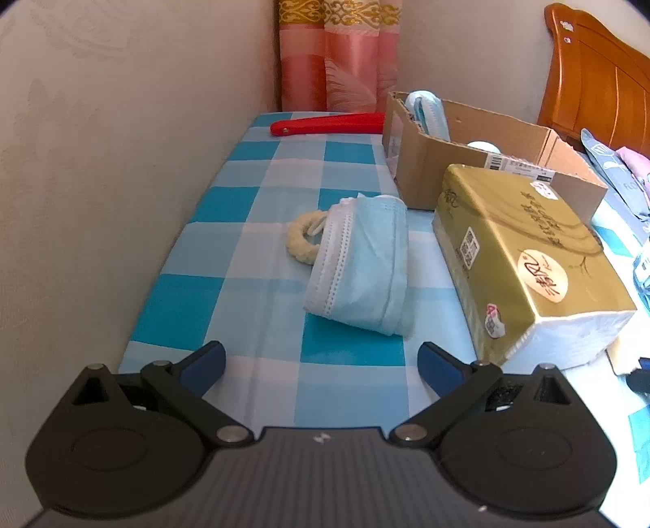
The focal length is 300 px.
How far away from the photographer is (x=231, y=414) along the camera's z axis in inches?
5.16

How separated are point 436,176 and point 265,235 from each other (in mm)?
139

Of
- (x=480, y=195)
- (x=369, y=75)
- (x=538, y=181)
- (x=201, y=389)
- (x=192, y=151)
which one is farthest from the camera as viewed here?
(x=369, y=75)

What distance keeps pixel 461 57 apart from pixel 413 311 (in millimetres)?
1126

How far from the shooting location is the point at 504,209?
0.483ft

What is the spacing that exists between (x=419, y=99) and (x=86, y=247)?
10.00 inches

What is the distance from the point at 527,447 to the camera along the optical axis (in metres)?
0.047

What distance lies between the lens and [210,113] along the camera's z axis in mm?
256

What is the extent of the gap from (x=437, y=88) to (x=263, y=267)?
1099 mm

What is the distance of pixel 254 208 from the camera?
0.246 metres

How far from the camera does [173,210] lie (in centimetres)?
21.3

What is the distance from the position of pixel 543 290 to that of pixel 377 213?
0.099 meters

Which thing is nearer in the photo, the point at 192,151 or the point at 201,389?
the point at 201,389

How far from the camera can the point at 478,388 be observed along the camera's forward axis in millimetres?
75

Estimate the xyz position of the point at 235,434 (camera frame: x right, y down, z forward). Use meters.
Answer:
(-0.020, 0.037, 0.061)

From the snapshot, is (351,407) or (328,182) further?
(328,182)

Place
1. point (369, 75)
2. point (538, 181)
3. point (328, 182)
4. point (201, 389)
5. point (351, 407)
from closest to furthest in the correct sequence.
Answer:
point (201, 389)
point (351, 407)
point (538, 181)
point (328, 182)
point (369, 75)

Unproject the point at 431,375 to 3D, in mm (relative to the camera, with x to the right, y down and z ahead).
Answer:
(47, 44, 119)

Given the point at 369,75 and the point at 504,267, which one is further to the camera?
the point at 369,75

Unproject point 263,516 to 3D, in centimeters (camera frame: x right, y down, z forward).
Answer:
(-1.0, 4.1, 3.8)

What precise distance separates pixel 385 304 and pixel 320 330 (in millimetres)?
40

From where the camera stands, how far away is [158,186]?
18.7 centimetres

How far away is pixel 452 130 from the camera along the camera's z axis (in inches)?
12.04
